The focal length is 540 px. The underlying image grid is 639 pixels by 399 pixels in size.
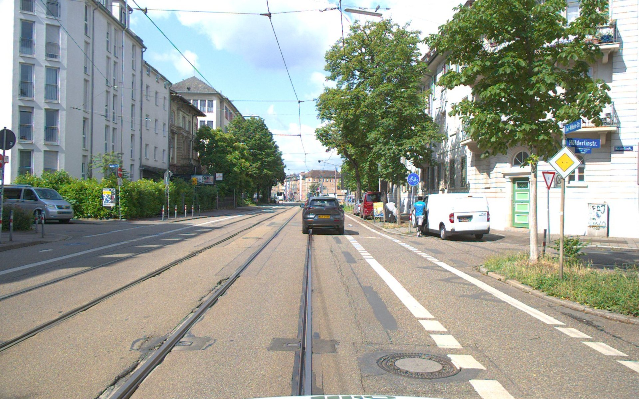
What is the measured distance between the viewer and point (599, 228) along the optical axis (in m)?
23.2

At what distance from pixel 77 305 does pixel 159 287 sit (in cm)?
166

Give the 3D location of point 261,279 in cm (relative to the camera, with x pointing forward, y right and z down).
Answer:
(994, -117, 147)

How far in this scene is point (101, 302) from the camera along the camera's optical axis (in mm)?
7533

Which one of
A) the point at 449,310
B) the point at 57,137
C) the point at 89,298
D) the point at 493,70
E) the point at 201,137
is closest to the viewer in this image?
the point at 449,310

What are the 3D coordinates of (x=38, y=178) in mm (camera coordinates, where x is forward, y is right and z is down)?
(35688, -19009, -1117)

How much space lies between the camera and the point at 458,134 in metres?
32.9

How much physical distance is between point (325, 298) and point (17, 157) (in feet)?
110

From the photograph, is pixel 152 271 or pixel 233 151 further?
pixel 233 151

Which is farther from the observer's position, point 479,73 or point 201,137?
point 201,137

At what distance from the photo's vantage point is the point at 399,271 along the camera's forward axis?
11.3 metres

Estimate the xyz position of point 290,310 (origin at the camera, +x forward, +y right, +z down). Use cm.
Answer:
(726, -46, 147)

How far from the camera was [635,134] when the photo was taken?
22681mm

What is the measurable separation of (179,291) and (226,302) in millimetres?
1246

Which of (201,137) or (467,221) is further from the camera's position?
(201,137)

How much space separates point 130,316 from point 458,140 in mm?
28776

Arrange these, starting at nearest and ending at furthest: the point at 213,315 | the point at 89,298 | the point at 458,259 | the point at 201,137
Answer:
1. the point at 213,315
2. the point at 89,298
3. the point at 458,259
4. the point at 201,137

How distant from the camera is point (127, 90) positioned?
1927 inches

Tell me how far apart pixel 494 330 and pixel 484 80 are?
782cm

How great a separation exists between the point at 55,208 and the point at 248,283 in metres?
23.3

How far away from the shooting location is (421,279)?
33.7ft

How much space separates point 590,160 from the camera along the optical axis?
23652 millimetres

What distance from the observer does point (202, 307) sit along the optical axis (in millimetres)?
7511
